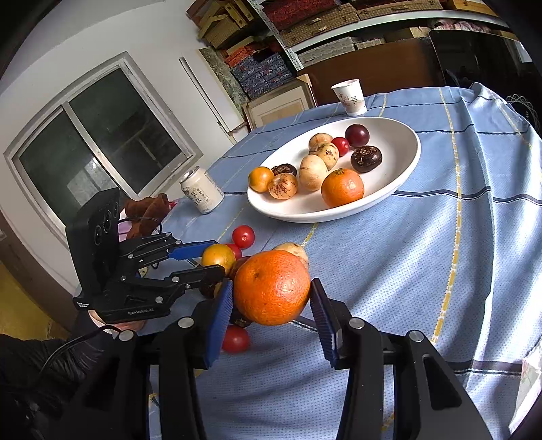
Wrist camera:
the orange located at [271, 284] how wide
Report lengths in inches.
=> about 1.7 in
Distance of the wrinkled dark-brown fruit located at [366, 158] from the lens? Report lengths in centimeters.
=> about 23.0 cm
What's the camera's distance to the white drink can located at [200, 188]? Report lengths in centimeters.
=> about 38.9 cm
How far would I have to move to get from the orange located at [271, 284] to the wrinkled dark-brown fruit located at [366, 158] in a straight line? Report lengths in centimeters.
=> about 20.8 cm
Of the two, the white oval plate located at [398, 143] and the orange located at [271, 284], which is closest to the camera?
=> the orange
